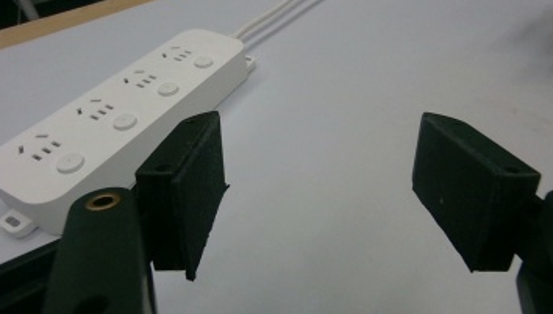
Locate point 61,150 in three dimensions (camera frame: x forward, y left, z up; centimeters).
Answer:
(21.3, 13.1, 0.4)

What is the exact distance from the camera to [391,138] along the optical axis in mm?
255

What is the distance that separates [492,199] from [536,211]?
10 mm

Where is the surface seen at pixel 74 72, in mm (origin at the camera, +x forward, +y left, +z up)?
(329, 192, 81)

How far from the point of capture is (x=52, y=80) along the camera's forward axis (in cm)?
32.0

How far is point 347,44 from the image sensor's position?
361 millimetres

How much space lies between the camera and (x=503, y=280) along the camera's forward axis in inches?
6.84

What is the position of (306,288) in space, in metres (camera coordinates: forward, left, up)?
(0.176, -0.016, -0.068)

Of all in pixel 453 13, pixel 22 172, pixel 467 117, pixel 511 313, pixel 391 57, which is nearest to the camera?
pixel 511 313

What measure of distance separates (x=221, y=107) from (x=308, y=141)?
0.278ft

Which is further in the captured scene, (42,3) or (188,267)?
(42,3)

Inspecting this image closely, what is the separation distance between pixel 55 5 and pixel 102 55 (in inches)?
60.24

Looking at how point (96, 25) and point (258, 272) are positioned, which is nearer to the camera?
point (258, 272)

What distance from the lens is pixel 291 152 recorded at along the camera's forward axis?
248 mm

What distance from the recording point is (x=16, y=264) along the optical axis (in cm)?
6.7

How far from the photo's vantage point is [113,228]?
0.066 m

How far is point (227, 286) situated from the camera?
179 millimetres

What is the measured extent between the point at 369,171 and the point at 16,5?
183.6 cm

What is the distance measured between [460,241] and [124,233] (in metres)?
0.079

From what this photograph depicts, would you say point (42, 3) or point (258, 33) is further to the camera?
point (42, 3)

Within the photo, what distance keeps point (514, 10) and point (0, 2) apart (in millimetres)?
1820

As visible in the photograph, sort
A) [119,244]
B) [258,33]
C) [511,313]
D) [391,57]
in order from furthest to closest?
1. [258,33]
2. [391,57]
3. [511,313]
4. [119,244]

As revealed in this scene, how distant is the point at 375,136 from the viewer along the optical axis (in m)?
0.257
